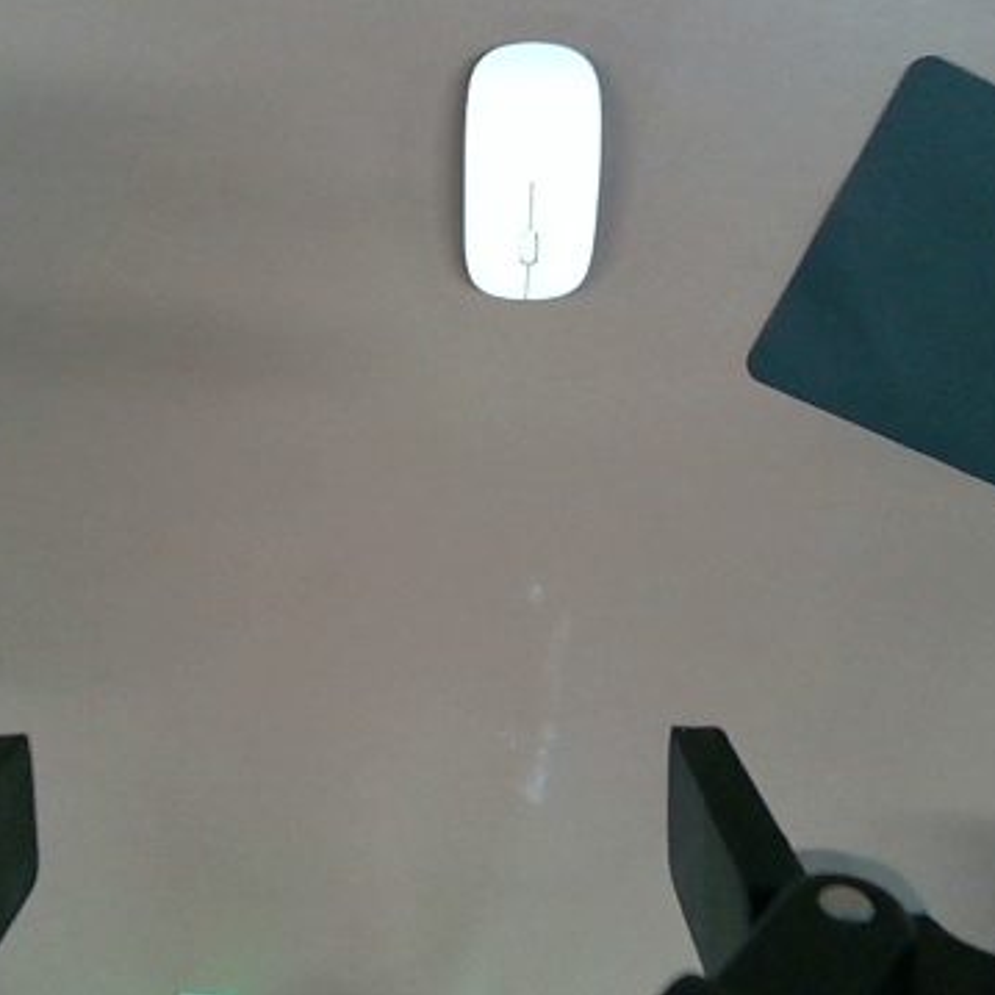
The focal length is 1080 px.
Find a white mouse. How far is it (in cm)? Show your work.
Pixel: (536, 90)
Edge pixels: (532, 42), (532, 297)
Size in the image = 297 - 42 = 255 px
Physical size ~ 11.1 cm
Depth = focal length * physical size / size in the image = 1080 * 11.1 / 255 = 47.0 cm
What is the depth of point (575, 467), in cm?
52.5
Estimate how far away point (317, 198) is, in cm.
48.6
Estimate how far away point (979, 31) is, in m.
0.458
